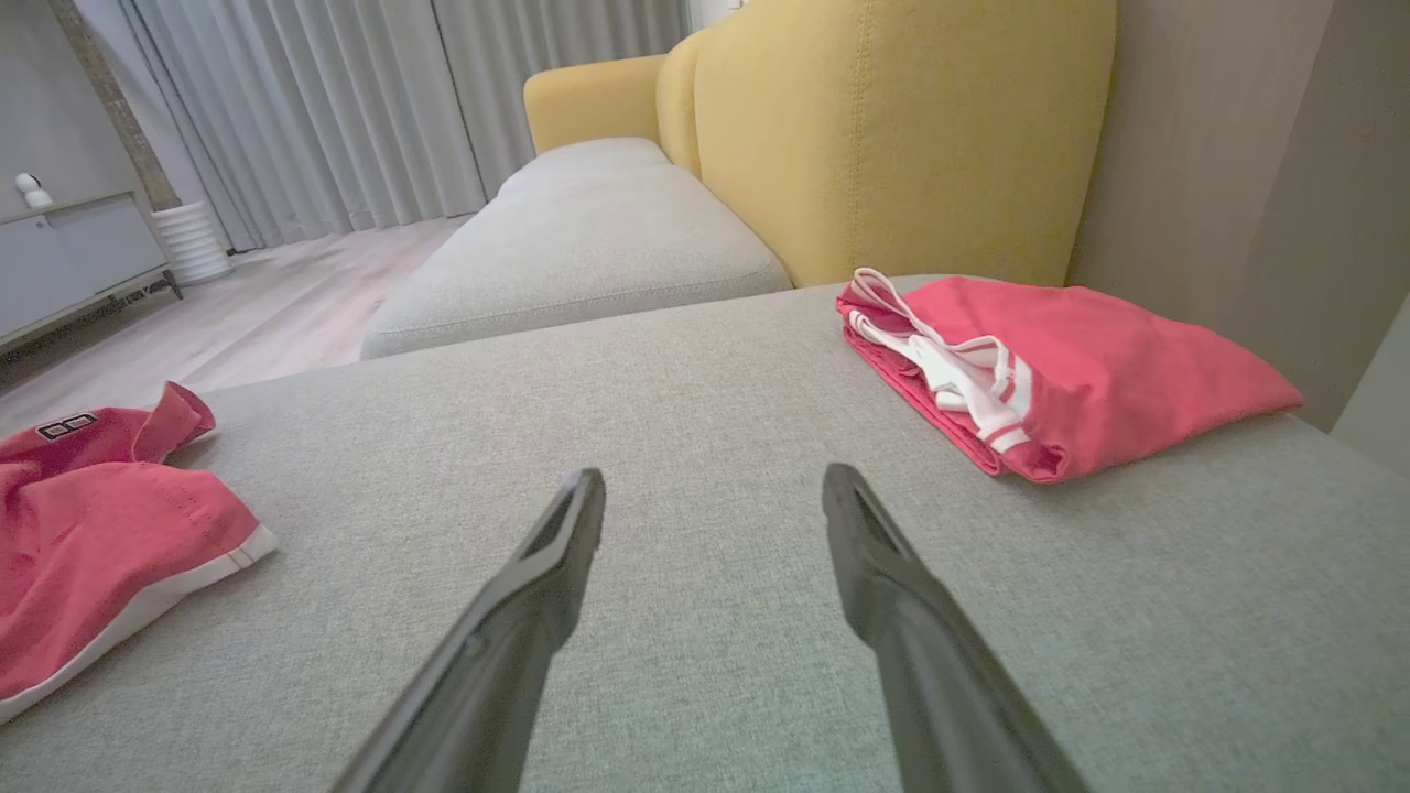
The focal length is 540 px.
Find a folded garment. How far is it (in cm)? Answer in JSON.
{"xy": [1102, 365], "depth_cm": 25.2}
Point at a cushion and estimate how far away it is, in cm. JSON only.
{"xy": [706, 365], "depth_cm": 35.1}
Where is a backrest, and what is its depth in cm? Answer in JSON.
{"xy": [903, 121], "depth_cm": 54.0}
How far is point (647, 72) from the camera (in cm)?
250.9
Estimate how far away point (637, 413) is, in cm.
30.7
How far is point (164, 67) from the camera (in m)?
2.86
